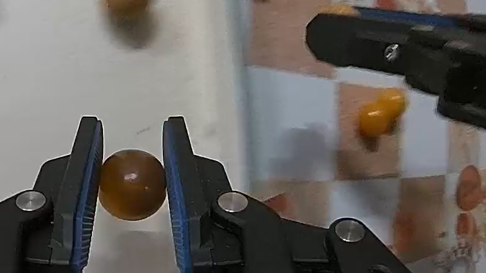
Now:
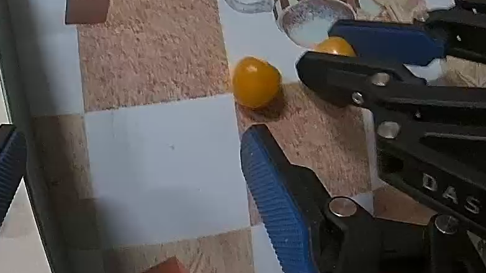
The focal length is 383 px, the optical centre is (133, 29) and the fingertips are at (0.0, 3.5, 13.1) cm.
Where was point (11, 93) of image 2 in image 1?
[233, 35]
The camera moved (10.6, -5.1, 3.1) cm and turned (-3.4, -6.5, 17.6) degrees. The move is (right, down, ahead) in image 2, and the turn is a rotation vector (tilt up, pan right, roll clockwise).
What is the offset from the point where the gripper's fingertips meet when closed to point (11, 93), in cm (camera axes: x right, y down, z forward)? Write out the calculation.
Match in image 1: (233, 35)
Lens distortion: small
Without the rotation = (233, 35) rotated by (3.4, 6.5, -17.6) degrees = (274, -26)
Shift in x = 274 - 11 = 263 px
Pixels from centre = 274 - 133 = 141 px
Depth = (focal length * move right - pixels from centre * move ahead) / shift = (383 * 10.6 - 141 * 3.1) / 263 = (4059.8 - 437.1) / 263 = 3622.7 / 263 = 13.8 cm
Right of the camera ~ -4.6 cm
Down from the camera ~ 2.4 cm
From the fingertips = (right, down, depth) - fingertips = (-4.6, 2.4, 13.8) - (0.0, 3.5, 13.1) = (-4.6, -1.1, 0.7) cm
Between the fingers? maybe
